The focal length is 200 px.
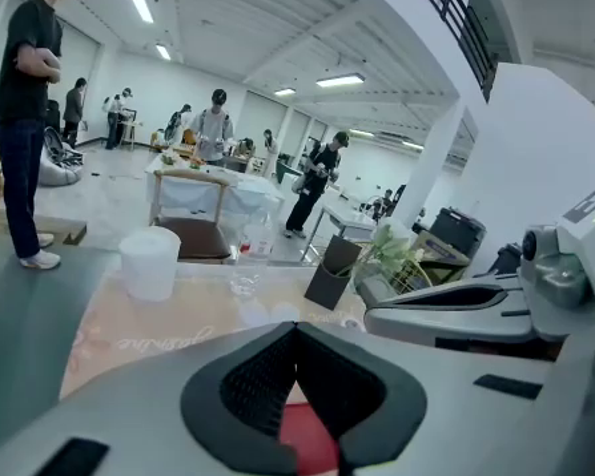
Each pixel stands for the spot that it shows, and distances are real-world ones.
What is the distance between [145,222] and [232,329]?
88.98 inches

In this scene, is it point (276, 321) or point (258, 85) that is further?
point (258, 85)

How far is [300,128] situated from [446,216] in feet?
13.563

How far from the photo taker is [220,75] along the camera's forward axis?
386.0cm

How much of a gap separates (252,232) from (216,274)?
16.8 cm

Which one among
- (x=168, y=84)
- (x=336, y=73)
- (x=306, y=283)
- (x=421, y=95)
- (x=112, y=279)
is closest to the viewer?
(x=112, y=279)

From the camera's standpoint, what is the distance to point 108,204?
1874 mm

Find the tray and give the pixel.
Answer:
(308, 439)

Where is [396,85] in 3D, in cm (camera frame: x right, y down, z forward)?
(166.3, -252.0, 263.5)

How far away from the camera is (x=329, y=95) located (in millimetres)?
4138

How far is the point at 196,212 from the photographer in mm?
1697

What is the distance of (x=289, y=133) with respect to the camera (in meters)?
4.761

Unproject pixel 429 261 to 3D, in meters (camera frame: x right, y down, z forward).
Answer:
(1.123, 0.209, 1.543)

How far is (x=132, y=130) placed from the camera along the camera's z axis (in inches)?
142.56

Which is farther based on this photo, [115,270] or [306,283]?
[306,283]

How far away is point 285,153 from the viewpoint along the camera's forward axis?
16.245 feet

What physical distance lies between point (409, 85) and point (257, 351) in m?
3.842

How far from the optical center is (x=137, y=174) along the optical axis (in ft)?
9.255
